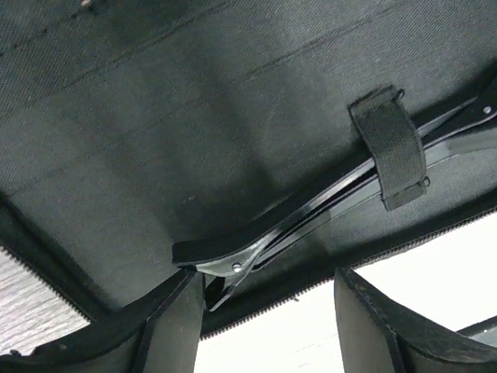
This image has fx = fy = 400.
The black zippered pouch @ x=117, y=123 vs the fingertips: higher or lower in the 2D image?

Higher

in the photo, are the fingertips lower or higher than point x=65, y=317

Higher

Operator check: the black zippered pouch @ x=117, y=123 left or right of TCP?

left

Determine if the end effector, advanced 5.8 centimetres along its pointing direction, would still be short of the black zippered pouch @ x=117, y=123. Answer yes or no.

No

